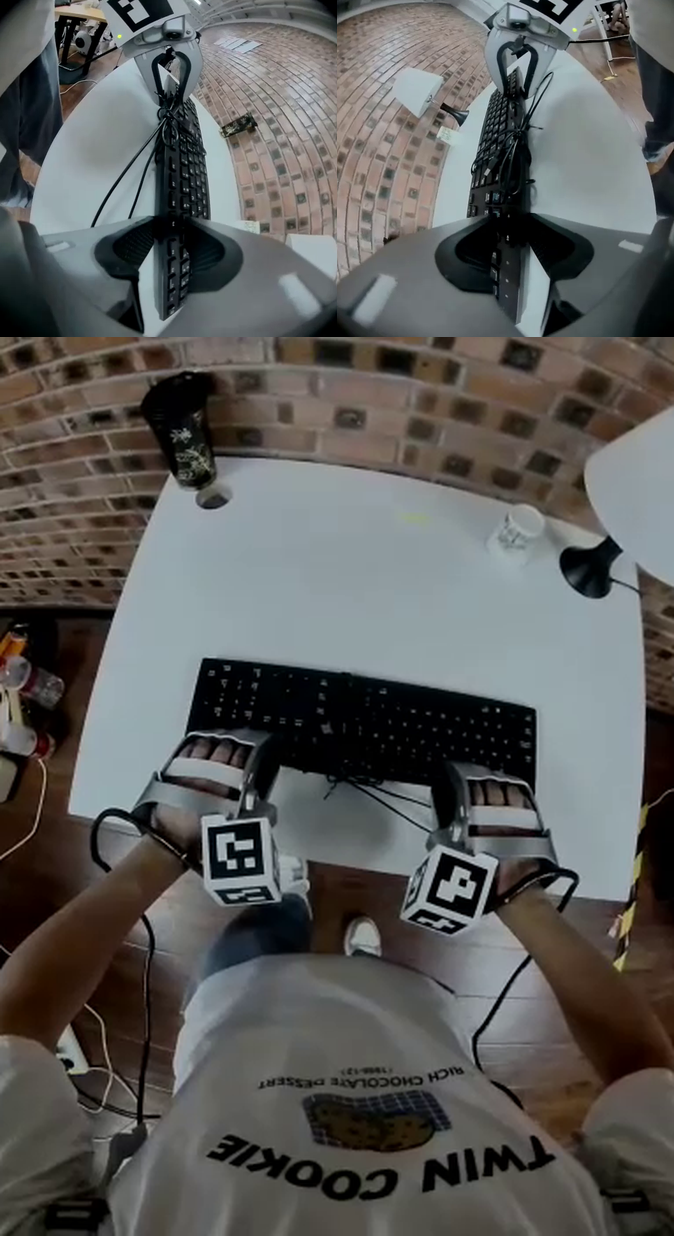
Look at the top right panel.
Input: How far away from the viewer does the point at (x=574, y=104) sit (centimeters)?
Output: 10.8 cm
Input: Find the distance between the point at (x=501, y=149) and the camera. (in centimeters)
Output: 13.3 cm
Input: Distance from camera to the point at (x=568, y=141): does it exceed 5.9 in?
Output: No
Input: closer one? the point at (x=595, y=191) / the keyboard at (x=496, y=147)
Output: The point at (x=595, y=191)
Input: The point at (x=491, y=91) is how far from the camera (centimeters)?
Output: 36.1 cm
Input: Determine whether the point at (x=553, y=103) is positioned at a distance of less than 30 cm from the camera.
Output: Yes
